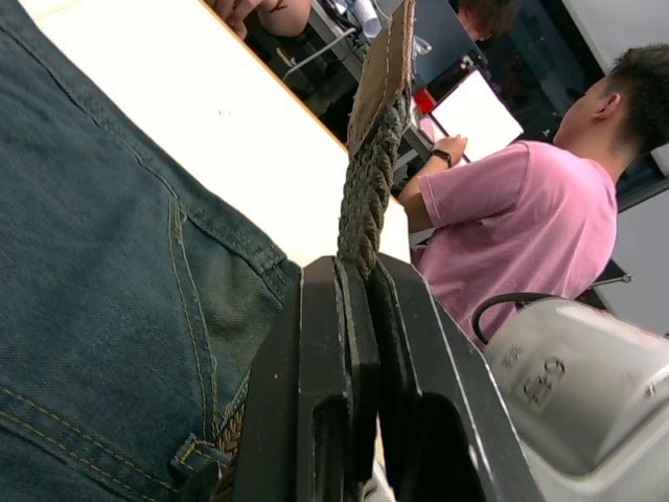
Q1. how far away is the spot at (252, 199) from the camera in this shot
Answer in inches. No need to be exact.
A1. The spot at (252, 199) sits about 16 inches away.

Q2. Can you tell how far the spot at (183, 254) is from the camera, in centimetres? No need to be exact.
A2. Approximately 28 centimetres.

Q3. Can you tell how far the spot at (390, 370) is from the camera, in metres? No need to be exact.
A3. Roughly 0.06 metres.

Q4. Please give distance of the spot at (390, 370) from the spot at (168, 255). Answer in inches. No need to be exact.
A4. Looks like 9 inches.

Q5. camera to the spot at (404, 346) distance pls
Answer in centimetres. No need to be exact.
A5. The camera is 6 centimetres from the spot at (404, 346).

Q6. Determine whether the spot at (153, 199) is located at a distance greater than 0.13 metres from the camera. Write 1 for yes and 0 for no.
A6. 1

